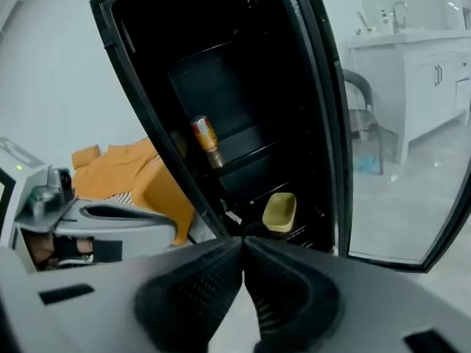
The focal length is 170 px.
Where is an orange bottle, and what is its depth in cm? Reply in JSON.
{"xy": [205, 140], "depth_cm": 54.1}
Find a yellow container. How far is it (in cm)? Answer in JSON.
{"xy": [280, 211], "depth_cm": 64.1}
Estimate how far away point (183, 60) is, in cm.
50.6
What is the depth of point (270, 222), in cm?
58.8
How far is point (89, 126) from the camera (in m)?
1.153
